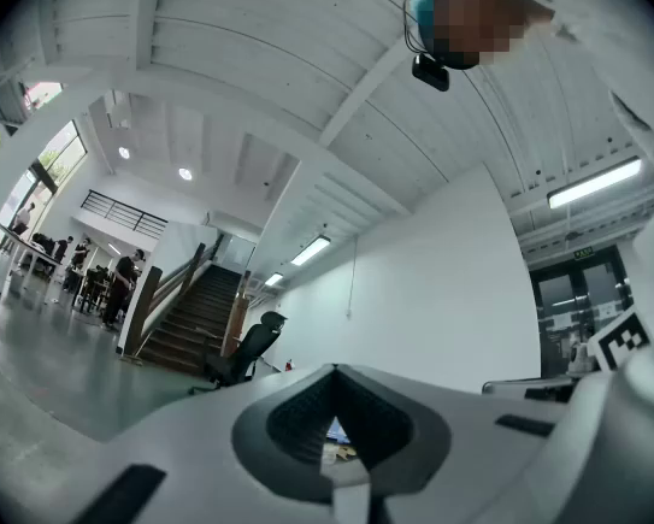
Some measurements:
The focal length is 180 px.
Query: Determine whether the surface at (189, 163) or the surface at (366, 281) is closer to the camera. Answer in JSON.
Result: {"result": "surface at (366, 281)"}
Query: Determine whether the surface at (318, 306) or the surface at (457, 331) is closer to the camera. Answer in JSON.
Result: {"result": "surface at (457, 331)"}
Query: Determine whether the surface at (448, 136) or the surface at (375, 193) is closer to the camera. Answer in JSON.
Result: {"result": "surface at (448, 136)"}
